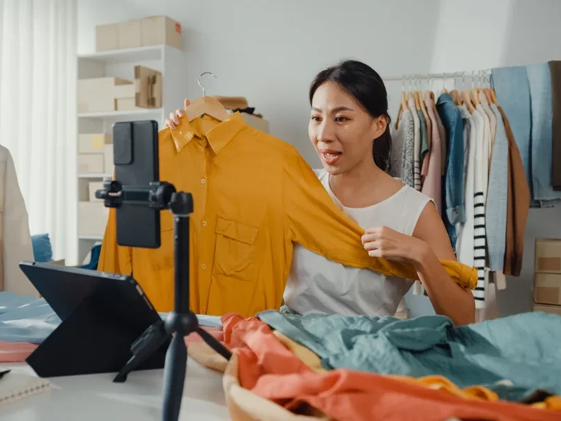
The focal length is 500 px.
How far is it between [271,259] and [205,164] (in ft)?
1.18

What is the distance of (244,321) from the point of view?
0.94 m

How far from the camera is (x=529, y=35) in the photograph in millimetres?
3110

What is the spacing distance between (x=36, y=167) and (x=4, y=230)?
6.06 ft

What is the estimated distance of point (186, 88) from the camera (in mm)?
3958

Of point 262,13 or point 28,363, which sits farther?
point 262,13

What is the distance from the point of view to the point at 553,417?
53cm

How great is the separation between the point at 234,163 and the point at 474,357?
1.01 m

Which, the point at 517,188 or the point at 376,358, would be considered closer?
the point at 376,358

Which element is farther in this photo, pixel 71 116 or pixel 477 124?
pixel 71 116

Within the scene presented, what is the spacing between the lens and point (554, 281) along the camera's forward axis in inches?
102

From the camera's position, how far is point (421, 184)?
8.69ft

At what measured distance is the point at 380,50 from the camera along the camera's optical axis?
346cm

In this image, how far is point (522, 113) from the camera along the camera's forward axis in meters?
2.68

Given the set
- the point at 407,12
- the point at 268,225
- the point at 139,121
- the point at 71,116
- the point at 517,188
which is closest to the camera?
the point at 139,121

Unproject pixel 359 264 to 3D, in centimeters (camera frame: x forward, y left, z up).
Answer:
(139, -22, -15)

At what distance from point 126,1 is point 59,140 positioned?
1.30 metres

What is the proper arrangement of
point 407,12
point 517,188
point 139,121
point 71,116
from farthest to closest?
point 71,116
point 407,12
point 517,188
point 139,121

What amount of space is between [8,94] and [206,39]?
4.95ft

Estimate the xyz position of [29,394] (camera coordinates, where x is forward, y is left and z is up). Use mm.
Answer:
(738, 376, -275)

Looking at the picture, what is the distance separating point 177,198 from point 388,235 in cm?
72

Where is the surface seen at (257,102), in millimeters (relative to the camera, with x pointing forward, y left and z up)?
(3798, 179, 819)

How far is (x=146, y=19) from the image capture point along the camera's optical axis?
3628mm
